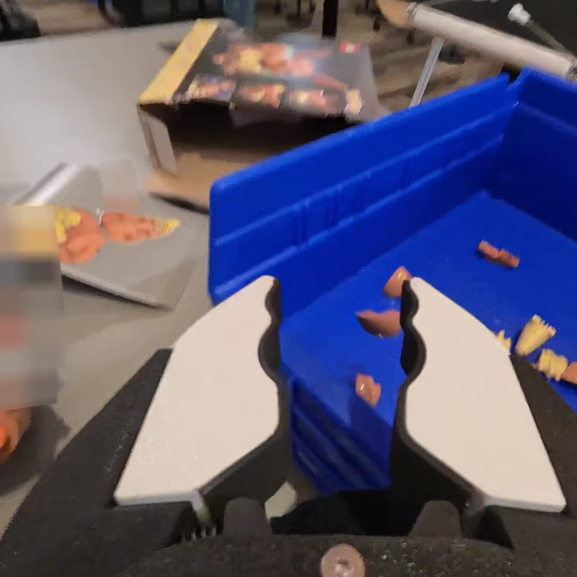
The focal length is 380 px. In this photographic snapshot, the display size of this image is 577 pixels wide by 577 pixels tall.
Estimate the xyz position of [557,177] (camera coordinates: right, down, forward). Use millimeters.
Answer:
(219, -90, 283)

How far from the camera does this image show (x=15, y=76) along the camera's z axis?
2.077 ft

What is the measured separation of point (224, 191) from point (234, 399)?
4.09 inches

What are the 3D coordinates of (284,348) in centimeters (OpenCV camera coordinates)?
(-0.1, 2.7, 16.8)

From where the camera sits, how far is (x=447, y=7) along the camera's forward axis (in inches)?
15.93

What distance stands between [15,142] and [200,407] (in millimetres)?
567

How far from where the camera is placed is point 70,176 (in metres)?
0.398

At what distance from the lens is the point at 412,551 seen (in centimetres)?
4.8

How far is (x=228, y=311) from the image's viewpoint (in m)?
0.110

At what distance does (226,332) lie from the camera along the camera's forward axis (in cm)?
10.1

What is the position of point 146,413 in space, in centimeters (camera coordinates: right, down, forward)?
(-2.8, 2.5, 7.9)

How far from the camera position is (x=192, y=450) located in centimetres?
7.1

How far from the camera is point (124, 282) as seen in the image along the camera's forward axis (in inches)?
13.69

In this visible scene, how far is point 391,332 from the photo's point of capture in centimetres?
22.8
